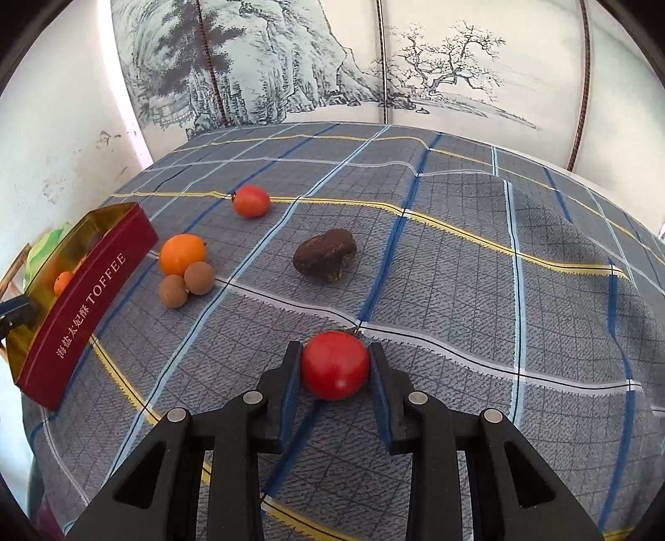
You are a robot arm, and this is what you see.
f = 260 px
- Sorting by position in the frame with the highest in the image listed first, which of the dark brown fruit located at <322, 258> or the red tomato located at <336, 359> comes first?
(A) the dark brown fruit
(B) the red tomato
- A
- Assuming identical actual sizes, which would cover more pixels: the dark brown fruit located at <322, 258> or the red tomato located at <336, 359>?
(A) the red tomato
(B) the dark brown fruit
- A
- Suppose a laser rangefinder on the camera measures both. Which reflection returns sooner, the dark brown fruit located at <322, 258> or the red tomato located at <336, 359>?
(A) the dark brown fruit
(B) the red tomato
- B
